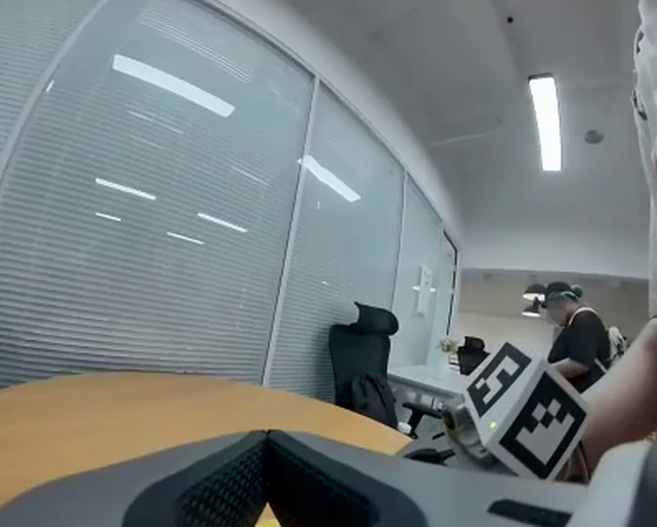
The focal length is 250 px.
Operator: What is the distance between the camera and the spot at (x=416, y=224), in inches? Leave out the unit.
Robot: 88.9
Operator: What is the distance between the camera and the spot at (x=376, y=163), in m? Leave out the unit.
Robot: 1.767
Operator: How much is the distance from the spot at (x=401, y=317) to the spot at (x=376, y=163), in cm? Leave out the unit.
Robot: 116.4
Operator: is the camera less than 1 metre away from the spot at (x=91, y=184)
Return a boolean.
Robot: True
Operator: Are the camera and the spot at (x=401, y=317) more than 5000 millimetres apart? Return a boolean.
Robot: False
